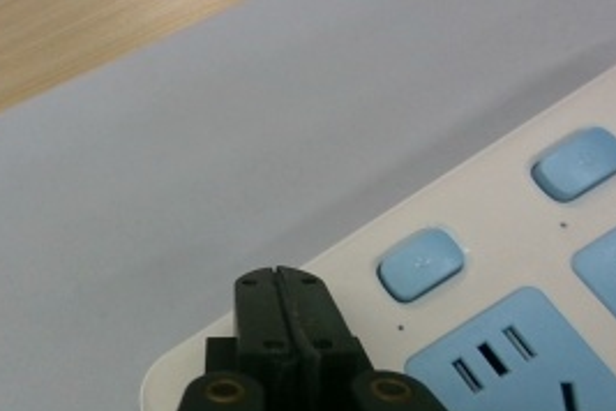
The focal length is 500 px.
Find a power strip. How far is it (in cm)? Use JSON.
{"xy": [529, 287], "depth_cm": 10.7}
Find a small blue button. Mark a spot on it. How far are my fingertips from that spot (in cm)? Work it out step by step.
Where the fingertips would meet: pixel (278, 308), depth: about 11.4 cm
Small blue button: pixel (573, 167), depth: about 11.1 cm
Forward = object depth - fingertip depth = 11.1 - 11.4 = -0.3 cm
Right of the fingertips: about 6.6 cm
Down from the fingertips: about -3.1 cm
Straight-line distance = sqrt(forward^2 + right^2 + down^2) = sqrt((-0.3)^2 + 6.6^2 + (-3.1)^2) = 7.3 cm
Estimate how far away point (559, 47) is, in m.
0.15
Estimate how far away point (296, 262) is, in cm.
15.3
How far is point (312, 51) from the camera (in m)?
0.17
